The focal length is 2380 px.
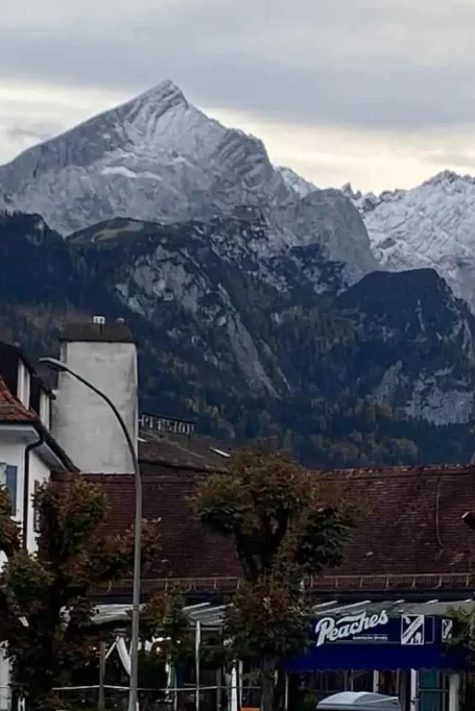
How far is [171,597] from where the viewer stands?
54351 mm

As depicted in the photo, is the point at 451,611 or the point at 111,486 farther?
the point at 111,486

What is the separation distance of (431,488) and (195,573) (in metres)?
7.12

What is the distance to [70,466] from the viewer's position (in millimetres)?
76977

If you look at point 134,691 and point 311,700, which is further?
point 311,700

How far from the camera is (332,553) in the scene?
51550mm

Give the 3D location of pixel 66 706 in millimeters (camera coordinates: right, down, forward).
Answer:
(-3745, 7685, 52089)

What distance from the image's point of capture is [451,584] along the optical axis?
59800 millimetres

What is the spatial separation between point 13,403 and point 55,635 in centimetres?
1735

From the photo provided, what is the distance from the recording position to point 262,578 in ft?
169

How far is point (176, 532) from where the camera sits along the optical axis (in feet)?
225

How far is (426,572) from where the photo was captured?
6171 cm

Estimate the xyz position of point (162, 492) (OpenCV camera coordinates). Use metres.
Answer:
(-2.26, 4.12, 71.54)

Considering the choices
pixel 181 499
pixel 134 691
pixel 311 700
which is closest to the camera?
pixel 134 691

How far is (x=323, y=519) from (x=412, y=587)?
31.2ft

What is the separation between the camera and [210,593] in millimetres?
63099

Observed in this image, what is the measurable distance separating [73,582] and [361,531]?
16.4 m

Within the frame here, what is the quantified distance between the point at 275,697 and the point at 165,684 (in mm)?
7067

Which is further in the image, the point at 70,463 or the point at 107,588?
the point at 70,463

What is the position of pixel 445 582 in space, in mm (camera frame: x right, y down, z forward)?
(5237, 5724, 60050)

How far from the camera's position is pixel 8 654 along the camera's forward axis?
50.8 m

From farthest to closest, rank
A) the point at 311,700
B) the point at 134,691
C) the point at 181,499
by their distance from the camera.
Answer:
the point at 181,499
the point at 311,700
the point at 134,691

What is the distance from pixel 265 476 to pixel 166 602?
371cm
